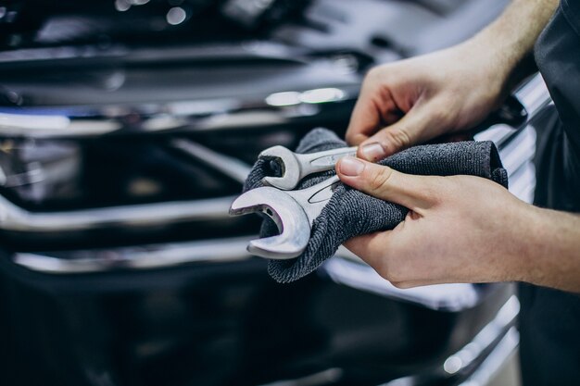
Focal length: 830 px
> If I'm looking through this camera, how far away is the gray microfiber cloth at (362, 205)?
0.886 metres.
